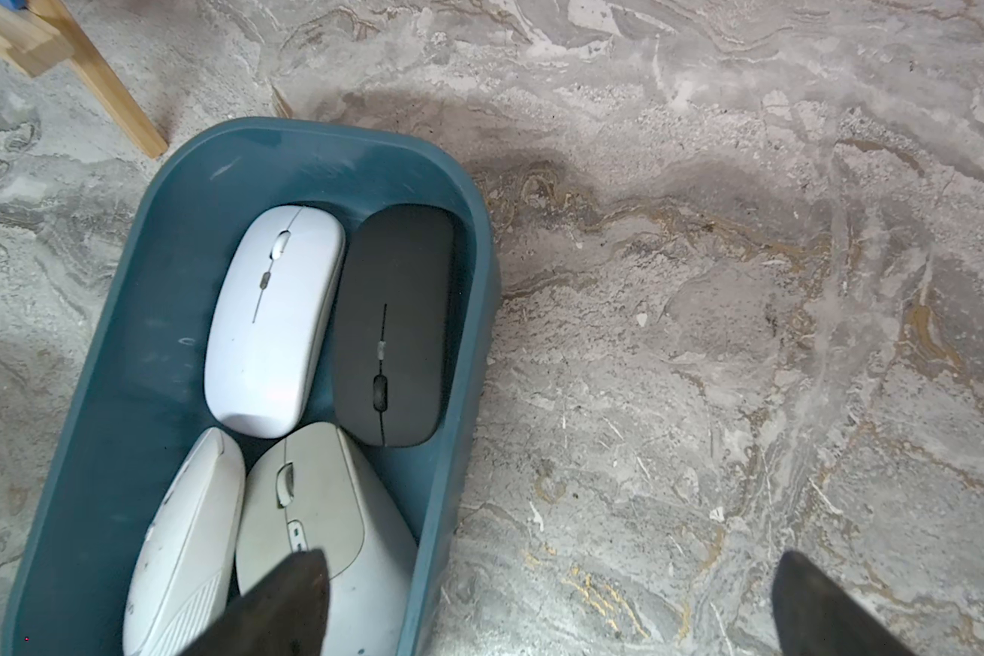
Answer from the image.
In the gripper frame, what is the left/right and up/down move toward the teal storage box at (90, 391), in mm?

195 mm left and 42 mm down

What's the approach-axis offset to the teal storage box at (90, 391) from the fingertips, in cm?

10.7 cm

